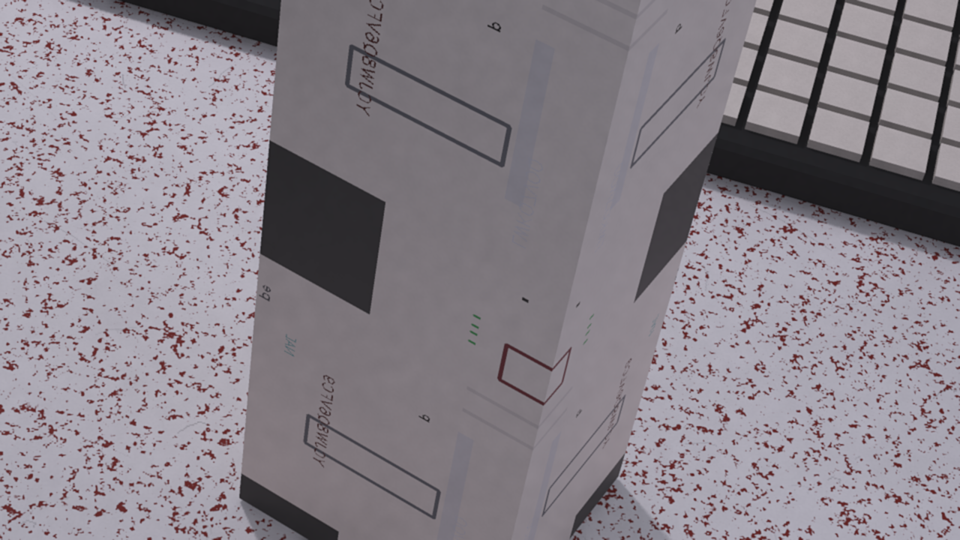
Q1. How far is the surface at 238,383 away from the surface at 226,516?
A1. 43 mm

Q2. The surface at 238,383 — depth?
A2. 517 mm

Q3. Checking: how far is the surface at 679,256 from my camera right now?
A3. 454 mm

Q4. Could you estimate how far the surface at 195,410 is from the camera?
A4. 509 mm

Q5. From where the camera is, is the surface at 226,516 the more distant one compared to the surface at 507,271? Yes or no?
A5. Yes

